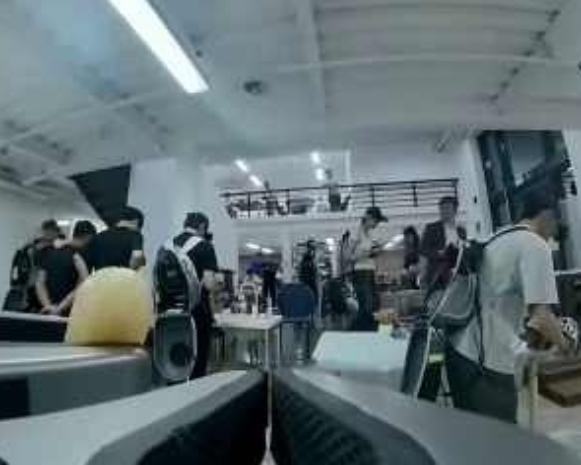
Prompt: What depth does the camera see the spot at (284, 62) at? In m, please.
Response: 2.388 m.

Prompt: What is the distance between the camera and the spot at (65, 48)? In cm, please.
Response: About 184.4 cm from the camera.

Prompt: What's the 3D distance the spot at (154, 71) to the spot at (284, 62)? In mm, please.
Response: 1191 mm or so.

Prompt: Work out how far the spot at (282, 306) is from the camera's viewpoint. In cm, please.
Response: Roughly 356.8 cm.

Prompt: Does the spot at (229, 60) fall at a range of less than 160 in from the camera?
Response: Yes

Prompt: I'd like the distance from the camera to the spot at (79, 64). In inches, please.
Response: About 80.6 in from the camera.

